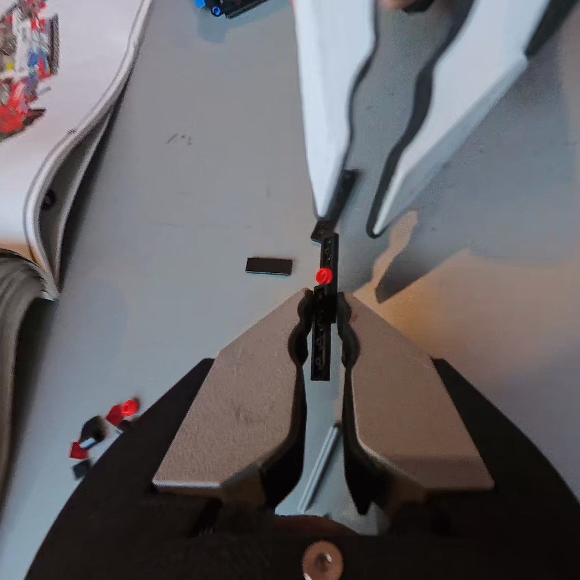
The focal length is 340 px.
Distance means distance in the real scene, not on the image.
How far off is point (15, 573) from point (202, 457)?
197 mm

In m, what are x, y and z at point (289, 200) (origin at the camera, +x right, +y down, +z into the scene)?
(0.001, -0.046, 0.191)

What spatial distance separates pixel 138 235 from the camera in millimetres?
215

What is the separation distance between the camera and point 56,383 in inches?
7.94

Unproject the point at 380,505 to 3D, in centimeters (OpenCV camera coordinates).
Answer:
(2.0, 4.7, 6.8)

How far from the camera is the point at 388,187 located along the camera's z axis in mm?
113

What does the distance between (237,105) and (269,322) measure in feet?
0.537

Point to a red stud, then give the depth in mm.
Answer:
(323, 276), 145 mm

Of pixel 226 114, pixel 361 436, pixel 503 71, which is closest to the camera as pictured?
pixel 361 436

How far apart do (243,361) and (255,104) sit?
17.7 cm

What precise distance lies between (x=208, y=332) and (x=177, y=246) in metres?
0.055

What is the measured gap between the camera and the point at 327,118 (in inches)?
4.25

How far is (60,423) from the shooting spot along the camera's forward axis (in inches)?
7.61

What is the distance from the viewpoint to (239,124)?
216 millimetres

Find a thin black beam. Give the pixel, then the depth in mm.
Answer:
[323,333], 138 mm

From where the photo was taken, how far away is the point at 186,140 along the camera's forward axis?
0.738 feet

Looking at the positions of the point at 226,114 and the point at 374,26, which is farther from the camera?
the point at 226,114

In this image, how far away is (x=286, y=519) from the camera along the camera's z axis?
137 mm
